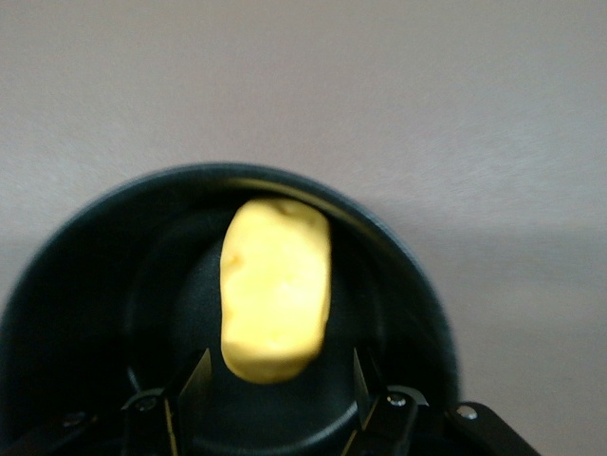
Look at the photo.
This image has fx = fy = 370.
[INFO] the spot at pixel (169, 312) z distance from camera (m): 0.209
[INFO] less depth (the spot at pixel (373, 16) vs the spot at pixel (58, 392)): spot at pixel (58, 392)
[INFO] farther from camera (the spot at pixel (434, 328) vs the spot at pixel (134, 291)): spot at pixel (134, 291)
[INFO] range to the spot at pixel (367, 259) (m): 0.204
